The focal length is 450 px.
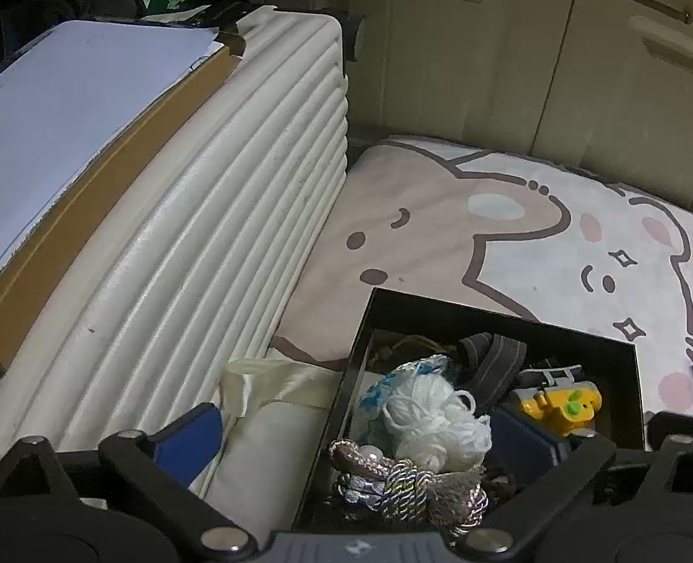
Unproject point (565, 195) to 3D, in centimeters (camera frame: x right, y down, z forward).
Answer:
(26.6, -10.7, 49.5)

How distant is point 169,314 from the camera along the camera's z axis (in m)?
0.208

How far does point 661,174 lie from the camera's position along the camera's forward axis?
1.609 feet

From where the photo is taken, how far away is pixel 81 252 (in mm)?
167

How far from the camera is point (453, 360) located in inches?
11.87

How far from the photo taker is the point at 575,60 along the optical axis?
0.432 meters

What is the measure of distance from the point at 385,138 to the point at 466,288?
285 millimetres

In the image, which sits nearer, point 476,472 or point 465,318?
point 476,472

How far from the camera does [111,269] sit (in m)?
0.168

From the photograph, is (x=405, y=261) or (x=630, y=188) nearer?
(x=405, y=261)

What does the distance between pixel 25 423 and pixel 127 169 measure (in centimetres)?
12.0

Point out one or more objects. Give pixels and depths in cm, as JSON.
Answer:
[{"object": "cardboard box", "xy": [76, 227], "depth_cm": 16.0}, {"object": "ribbed white suitcase", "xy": [190, 251], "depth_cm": 21.9}]

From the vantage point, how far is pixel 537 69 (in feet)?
1.508

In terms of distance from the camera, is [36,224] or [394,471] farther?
[394,471]

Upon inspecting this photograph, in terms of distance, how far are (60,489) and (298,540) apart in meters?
0.047

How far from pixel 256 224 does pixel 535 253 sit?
0.286 meters

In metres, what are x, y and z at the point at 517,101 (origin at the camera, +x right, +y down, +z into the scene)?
(0.211, -0.227, 0.500)

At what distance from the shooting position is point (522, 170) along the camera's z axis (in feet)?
1.709
